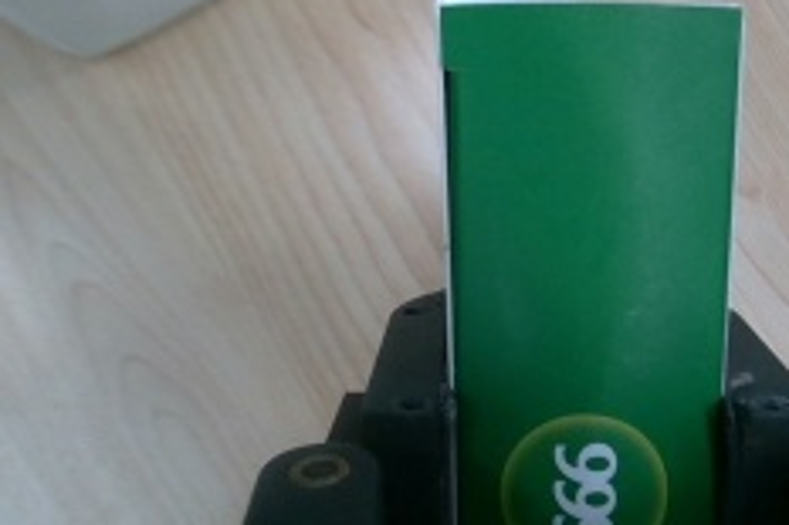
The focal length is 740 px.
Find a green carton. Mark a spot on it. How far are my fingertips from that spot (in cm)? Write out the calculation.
Where the fingertips would meet: pixel (558, 357), depth ≈ 11.2 cm
Green carton: pixel (594, 86), depth ≈ 7.4 cm
Ahead = object depth - fingertip depth = 7.4 - 11.2 = -3.8 cm
Right of the fingertips ≈ 0.1 cm
Down from the fingertips ≈ -2.9 cm
Distance = √(ahead² + right² + down²) = √((-3.8)² + 0.1² + (-2.9)²) = 4.8 cm
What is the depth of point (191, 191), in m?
0.250
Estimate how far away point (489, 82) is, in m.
0.073
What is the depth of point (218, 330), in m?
0.253
